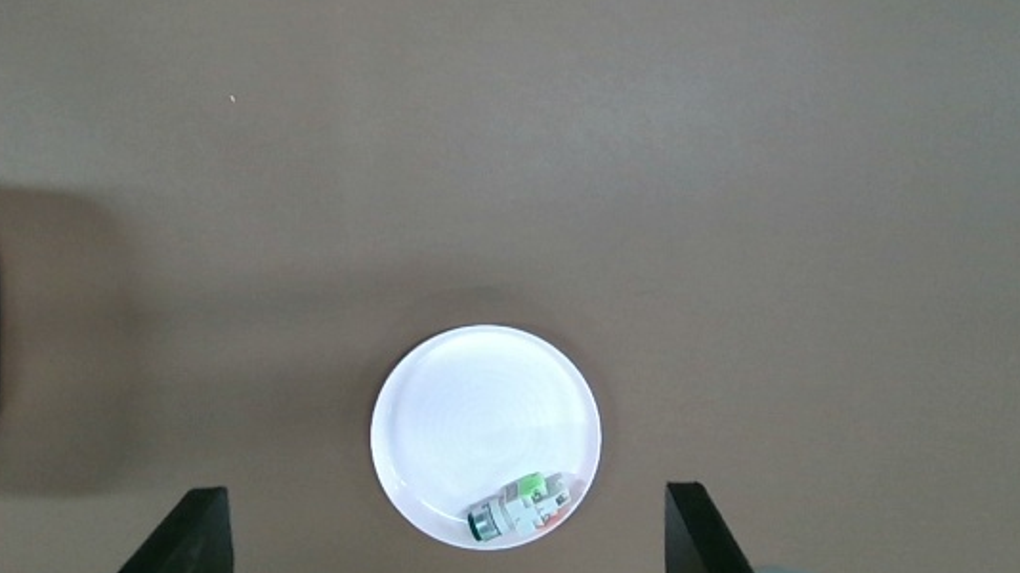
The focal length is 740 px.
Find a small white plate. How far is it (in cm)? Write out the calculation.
Location: (486, 407)
Opposite edges: (406, 517), (566, 358)
Size in pixels = √((566 - 406)² + (517 - 358)²) = 226 px
Physical size ≈ 18.2 cm
Distance from the camera = focal length × physical size / size in pixels = 740 × 18.2 / 226 = 59.6 cm
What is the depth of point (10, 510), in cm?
61.1
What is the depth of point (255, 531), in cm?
61.2
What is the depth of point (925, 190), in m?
0.594
